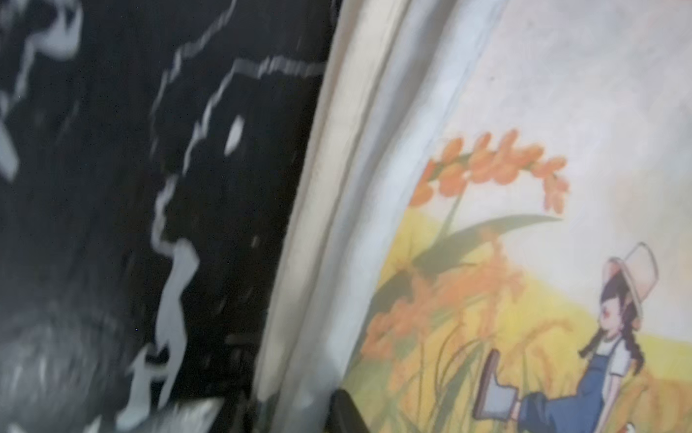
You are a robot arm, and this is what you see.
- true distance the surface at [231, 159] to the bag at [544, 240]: 4.6 inches
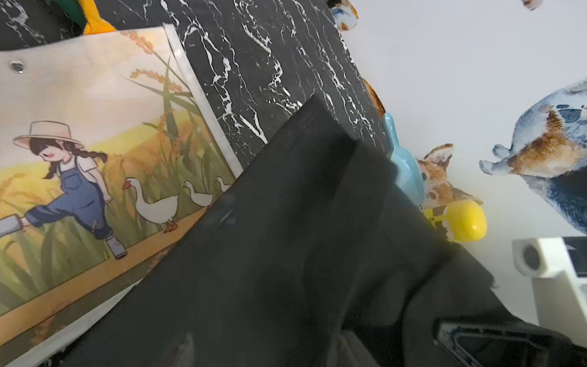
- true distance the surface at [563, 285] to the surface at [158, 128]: 15.4 inches
